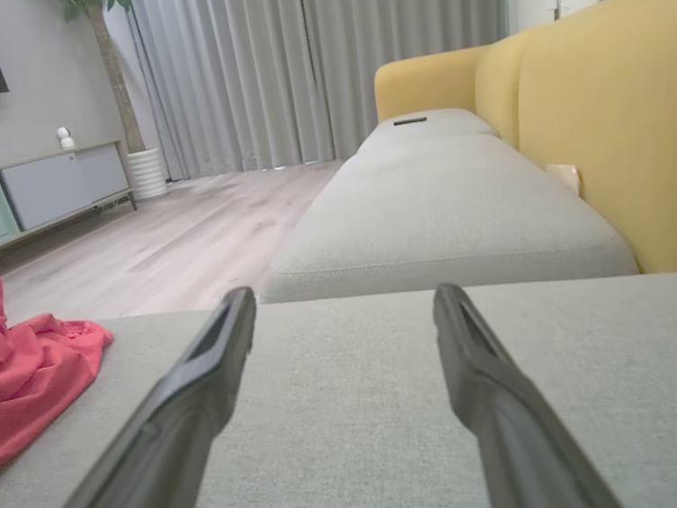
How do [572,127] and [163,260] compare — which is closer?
[572,127]

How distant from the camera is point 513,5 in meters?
2.919

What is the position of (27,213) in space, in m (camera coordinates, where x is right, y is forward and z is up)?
(-1.595, 2.254, 0.207)

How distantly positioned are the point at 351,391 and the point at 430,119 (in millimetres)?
1980

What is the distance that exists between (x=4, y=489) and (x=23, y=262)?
245.7 cm

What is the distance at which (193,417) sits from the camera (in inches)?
2.91

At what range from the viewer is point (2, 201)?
2127 millimetres

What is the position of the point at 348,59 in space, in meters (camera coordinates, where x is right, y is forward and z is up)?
(0.079, 3.564, 1.547)

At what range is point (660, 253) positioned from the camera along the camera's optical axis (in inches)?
23.02

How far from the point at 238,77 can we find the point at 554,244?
365.1cm

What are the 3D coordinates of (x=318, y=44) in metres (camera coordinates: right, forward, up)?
(-0.157, 3.556, 1.665)

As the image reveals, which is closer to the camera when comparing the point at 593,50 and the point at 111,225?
the point at 593,50

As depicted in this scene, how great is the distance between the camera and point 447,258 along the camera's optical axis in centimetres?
63.0

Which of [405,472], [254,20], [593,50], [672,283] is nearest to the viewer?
[405,472]

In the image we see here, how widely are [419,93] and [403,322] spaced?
8.614ft

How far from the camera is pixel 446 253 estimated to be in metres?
0.636

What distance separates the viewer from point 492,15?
3275 millimetres

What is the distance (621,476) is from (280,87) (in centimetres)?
387.2

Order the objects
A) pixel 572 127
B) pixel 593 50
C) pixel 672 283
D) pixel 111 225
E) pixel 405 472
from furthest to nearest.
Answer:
pixel 111 225
pixel 572 127
pixel 593 50
pixel 672 283
pixel 405 472

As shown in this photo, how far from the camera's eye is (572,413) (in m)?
0.258

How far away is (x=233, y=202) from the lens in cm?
282.5

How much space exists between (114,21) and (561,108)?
3.767 meters

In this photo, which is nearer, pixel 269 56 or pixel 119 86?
pixel 119 86
